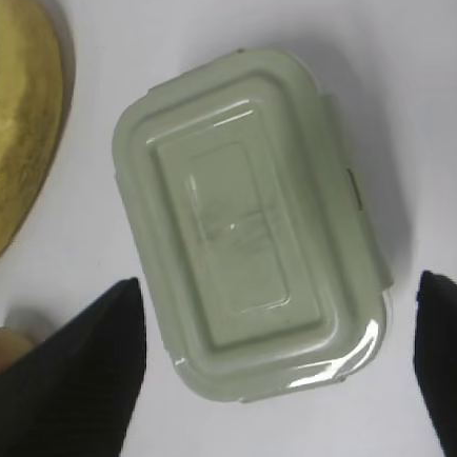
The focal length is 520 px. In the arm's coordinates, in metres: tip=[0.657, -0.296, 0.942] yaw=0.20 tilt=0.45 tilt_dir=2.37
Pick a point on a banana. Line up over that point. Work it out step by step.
Banana: at (2, 127)
Going straight down, the gripper lands at: (330, 257)
Gap right in the image ≈ -0.183 m
Gap up in the image ≈ 0.058 m
Image right, in the arm's axes = (cos(yaw), sin(yaw)) = (cos(0.20), sin(0.20)) = (0.980, 0.199)
Image up, in the arm's axes = (-sin(yaw), cos(yaw)) = (-0.199, 0.980)
Move = gap right × image right + gap up × image up = -0.183 × (0.980, 0.199) + 0.058 × (-0.199, 0.980) = (-0.191, 0.020) m
New position = tip + move = (0.657, -0.296) + (-0.191, 0.020) = (0.466, -0.276) m
Length of the move = √((-0.191)² + 0.020²) = 0.192 m
Already lined up (within 0.02 m)? 0.192 ≥ 0.02, so no
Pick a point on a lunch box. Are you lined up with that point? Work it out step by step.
Lunch box: at (254, 256)
Going straight down, the gripper lands at: (330, 257)
Gap right in the image ≈ -0.033 m
Gap up in the image ≈ -0.001 m
Image right, in the arm's axes = (cos(yaw), sin(yaw)) = (cos(0.20), sin(0.20)) = (0.980, 0.199)
Image up, in the arm's axes = (-sin(yaw), cos(yaw)) = (-0.199, 0.980)
Move = gap right × image right + gap up × image up = -0.033 × (0.980, 0.199) + (-0.001) × (-0.199, 0.980) = (-0.032, -0.008) m
New position = tip + move = (0.657, -0.296) + (-0.032, -0.008) = (0.625, -0.304) m
Length of the move = √((-0.032)² + (-0.008)²) = 0.033 m
Lined up (within 0.02 m)? 0.033 ≥ 0.02, so no
